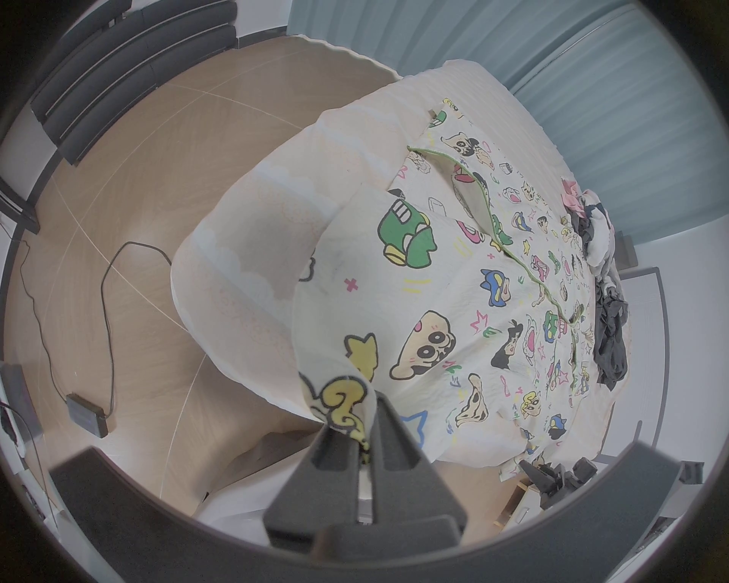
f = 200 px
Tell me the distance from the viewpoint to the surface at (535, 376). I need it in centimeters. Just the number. 18.1
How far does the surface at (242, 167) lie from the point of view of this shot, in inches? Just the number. 20.7
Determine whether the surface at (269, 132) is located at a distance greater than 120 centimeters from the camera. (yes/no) No
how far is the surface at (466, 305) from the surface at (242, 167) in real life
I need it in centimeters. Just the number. 74.9
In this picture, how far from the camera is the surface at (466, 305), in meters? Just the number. 0.139
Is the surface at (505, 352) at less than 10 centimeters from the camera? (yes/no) No
